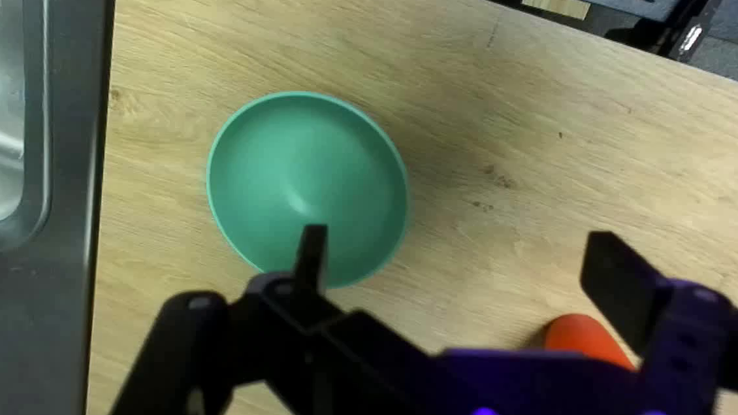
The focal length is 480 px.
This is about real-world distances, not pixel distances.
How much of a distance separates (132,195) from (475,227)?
1.043 feet

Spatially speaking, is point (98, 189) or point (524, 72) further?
point (98, 189)

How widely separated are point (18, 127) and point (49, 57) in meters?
0.086

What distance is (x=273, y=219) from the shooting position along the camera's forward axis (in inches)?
15.67

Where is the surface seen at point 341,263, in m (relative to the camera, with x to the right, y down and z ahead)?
(-0.022, 0.045, 0.383)

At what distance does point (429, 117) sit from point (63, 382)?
1.767 ft

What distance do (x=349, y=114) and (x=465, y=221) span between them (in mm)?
137

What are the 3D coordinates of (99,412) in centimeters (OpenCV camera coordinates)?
(-32.5, 24.7, 57.3)

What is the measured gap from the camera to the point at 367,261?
1.200ft

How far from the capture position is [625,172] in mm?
367

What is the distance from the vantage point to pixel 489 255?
0.411 m

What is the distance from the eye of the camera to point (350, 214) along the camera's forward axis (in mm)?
402

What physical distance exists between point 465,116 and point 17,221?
1.518ft

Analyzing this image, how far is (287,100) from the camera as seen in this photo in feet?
1.137

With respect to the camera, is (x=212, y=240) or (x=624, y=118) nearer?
(x=624, y=118)

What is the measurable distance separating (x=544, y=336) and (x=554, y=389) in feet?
1.224

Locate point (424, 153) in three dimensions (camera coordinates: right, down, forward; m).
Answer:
(0.044, -0.043, 0.387)

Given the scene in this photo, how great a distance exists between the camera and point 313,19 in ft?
1.188

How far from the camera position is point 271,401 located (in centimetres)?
51.7

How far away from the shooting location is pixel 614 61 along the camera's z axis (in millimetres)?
340
